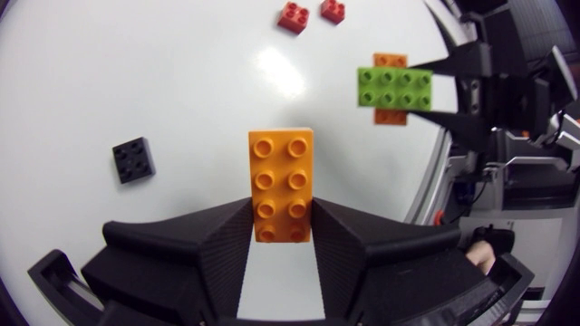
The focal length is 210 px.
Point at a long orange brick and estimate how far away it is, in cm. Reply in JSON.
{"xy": [282, 181], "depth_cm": 10.2}
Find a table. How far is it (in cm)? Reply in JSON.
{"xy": [181, 81], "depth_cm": 17.3}
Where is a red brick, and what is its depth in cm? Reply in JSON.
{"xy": [294, 16], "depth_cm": 20.9}
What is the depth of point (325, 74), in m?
0.242
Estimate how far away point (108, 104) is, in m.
0.141
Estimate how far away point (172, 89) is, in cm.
16.9
